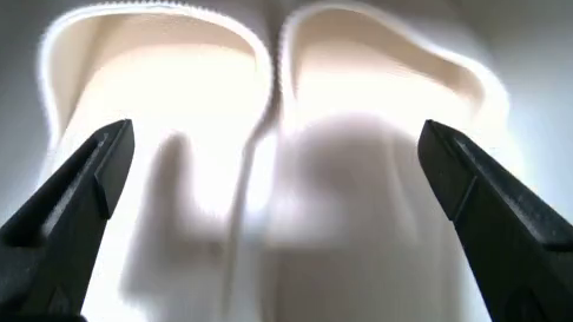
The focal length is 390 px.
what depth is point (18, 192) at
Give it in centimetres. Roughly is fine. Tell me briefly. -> 14 cm or so.
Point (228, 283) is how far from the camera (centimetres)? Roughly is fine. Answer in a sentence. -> The depth is 12 cm.
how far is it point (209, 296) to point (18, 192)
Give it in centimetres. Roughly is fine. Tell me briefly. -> 9 cm or so.
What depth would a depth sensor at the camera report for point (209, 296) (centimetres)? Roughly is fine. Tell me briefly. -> 12 cm from the camera.
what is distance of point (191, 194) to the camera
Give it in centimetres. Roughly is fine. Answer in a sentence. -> Its depth is about 13 cm.
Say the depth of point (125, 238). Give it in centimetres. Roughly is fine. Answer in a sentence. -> That's 12 cm.
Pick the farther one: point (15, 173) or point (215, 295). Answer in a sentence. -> Point (15, 173) is deeper.
